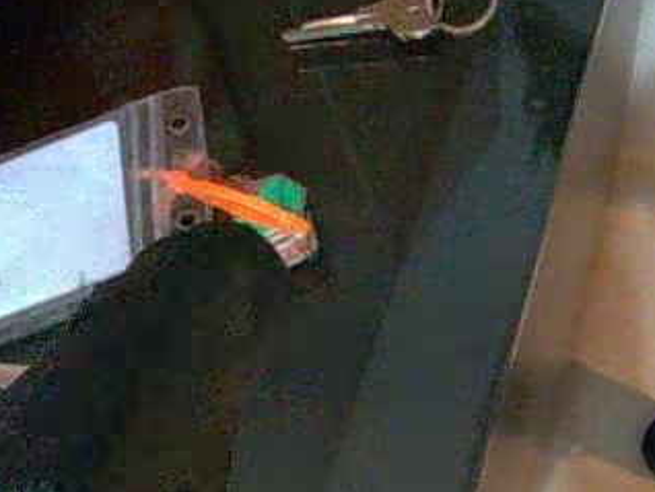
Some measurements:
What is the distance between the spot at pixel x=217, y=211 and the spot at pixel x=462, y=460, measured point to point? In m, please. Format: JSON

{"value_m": 0.101}

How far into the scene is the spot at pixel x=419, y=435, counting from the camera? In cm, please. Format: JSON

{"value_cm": 22.8}

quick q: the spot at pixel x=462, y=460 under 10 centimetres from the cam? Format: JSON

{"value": false}

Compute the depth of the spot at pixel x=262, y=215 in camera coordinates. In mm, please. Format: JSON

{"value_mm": 249}

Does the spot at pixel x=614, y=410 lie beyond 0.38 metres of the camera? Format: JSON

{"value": true}

